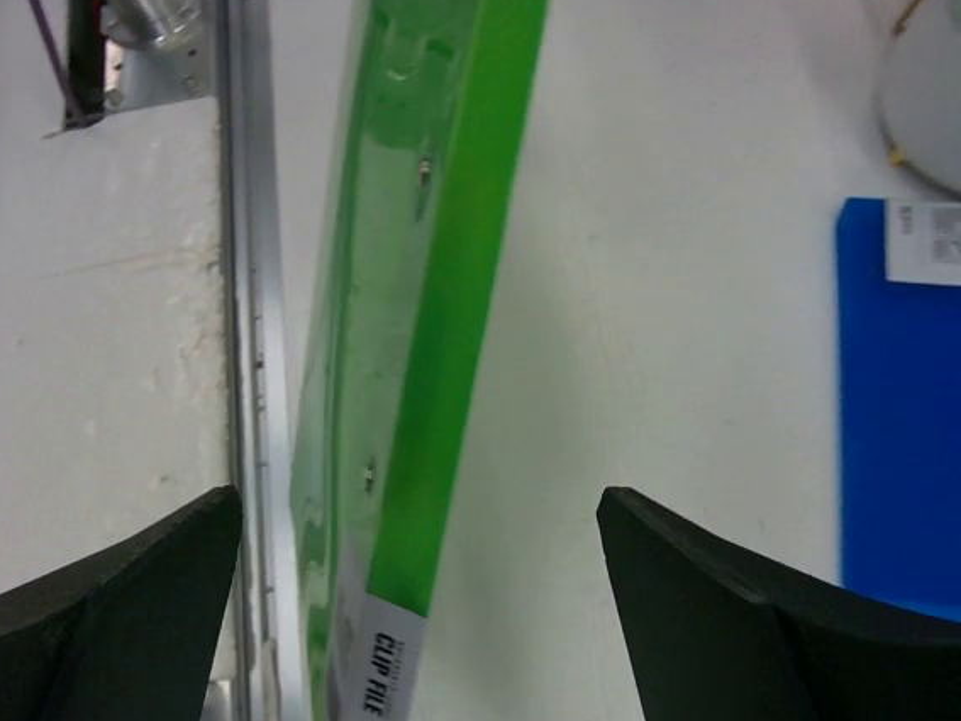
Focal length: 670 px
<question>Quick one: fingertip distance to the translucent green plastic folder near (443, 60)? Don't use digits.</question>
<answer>One hundred four millimetres.</answer>
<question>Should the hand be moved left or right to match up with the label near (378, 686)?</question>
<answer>Left.</answer>
